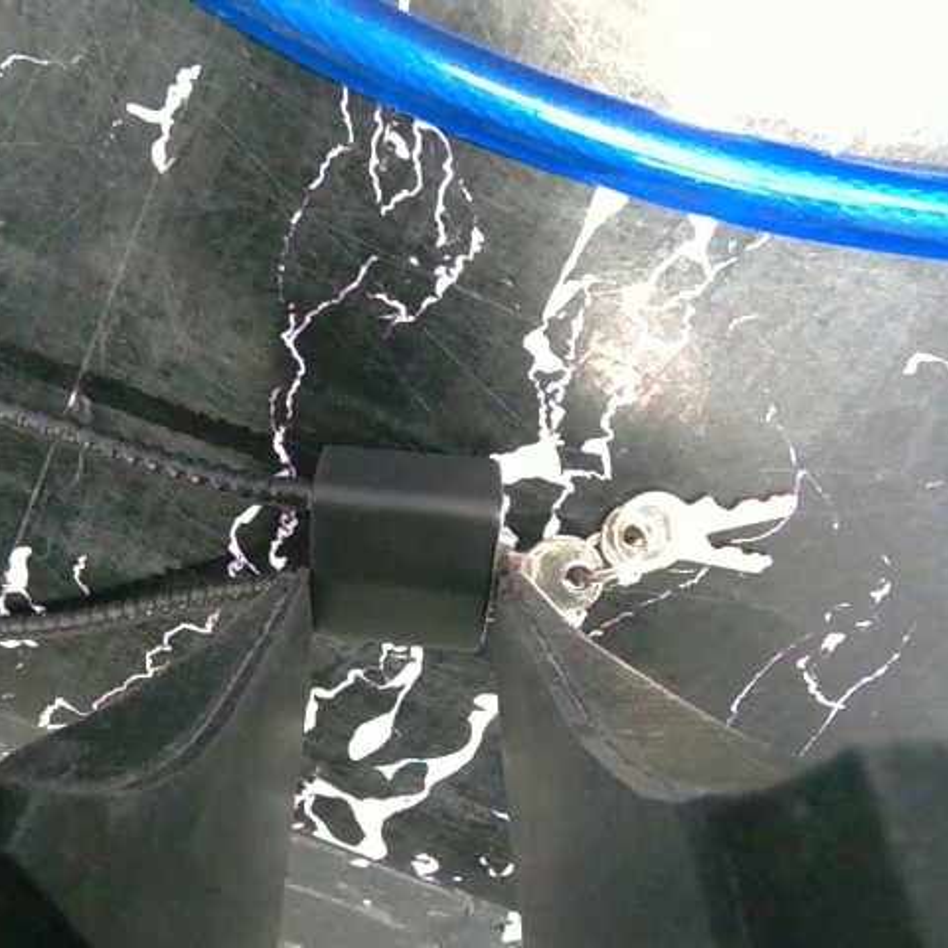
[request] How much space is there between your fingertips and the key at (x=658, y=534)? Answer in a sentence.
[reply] I'd put it at 4.9 cm.
